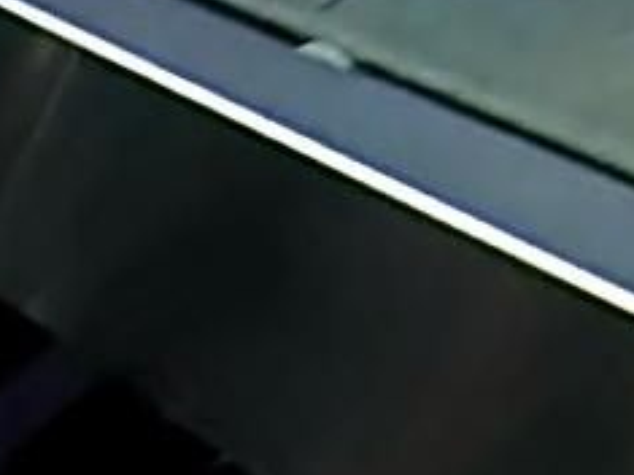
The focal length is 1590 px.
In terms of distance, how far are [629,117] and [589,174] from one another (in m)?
0.038

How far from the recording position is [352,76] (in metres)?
0.405

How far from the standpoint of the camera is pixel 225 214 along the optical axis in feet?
3.309

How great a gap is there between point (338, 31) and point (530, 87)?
5.9 centimetres

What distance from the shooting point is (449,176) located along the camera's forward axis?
35.8 cm

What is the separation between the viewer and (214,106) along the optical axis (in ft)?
1.204

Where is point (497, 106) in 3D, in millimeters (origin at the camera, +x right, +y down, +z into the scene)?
(45, -32, 395)

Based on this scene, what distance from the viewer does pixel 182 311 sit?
96.7 cm

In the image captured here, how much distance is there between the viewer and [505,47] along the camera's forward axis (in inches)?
17.09

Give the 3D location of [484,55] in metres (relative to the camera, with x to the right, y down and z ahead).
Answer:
(0.045, -0.049, 0.430)

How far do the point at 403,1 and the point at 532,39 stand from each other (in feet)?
0.134

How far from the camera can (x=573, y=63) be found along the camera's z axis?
428 millimetres

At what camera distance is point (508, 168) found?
1.199 feet

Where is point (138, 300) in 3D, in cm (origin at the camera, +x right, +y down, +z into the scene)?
(-11.2, 4.0, 99.6)

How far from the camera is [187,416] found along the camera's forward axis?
35.19 inches

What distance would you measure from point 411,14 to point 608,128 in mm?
84

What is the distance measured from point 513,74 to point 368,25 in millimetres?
48
